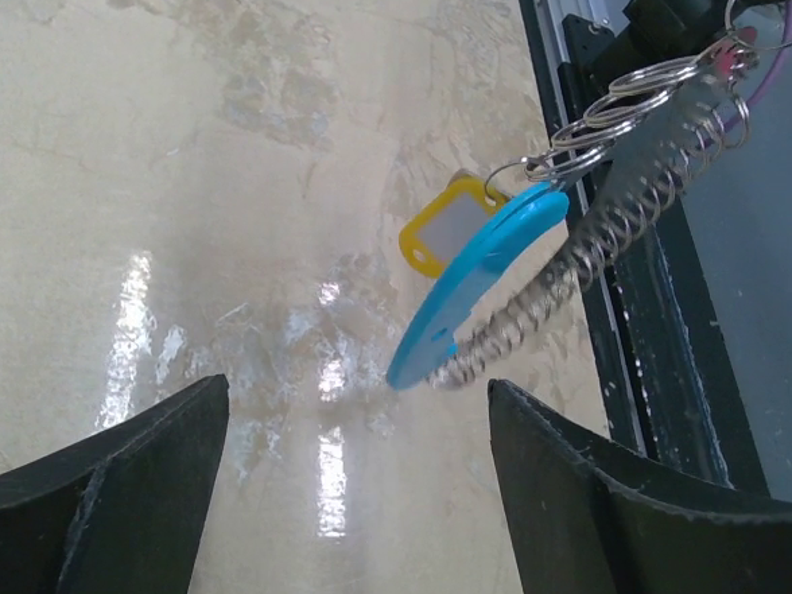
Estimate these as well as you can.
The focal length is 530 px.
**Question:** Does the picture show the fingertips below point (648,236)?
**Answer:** Yes.

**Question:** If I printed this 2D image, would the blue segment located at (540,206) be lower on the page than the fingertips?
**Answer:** No.

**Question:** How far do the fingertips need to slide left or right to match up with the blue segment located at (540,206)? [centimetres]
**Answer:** 4.5 centimetres right, more or less.

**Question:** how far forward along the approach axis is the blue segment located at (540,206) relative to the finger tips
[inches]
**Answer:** 0.7 inches in the pointing direction.

